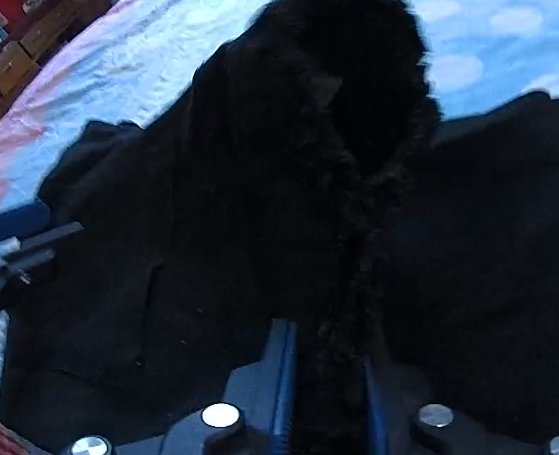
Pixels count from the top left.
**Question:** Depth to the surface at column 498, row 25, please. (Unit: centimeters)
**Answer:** Around 20.6 centimeters

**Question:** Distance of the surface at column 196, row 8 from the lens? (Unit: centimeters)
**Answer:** Around 54.3 centimeters

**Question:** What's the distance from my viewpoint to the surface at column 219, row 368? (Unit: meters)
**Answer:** Around 0.156 meters

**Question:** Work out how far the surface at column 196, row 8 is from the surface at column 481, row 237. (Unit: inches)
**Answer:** Around 21.5 inches

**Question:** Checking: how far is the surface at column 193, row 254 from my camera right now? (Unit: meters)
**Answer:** Around 0.175 meters

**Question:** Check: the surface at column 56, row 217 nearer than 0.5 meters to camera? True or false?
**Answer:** True

